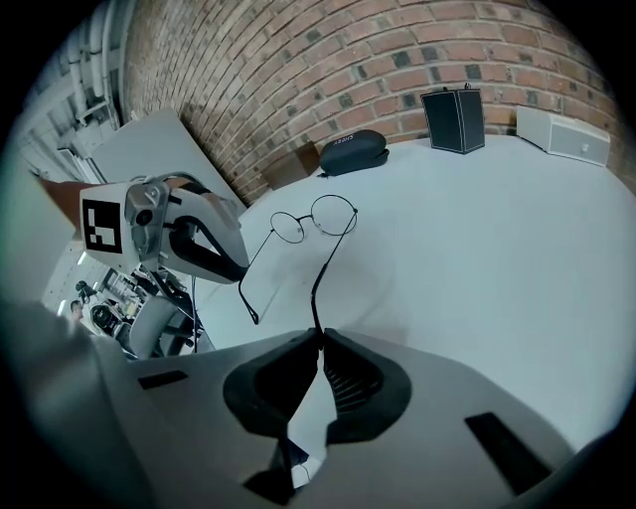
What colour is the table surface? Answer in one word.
White
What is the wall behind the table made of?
The wall behind the table is made of bricks.
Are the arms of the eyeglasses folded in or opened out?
Opened out
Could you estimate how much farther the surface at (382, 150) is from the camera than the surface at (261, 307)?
~3.2 in
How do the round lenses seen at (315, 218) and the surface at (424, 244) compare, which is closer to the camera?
The surface at (424, 244)
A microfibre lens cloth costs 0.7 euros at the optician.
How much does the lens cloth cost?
0.7 euros
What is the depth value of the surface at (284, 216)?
~12.6 in
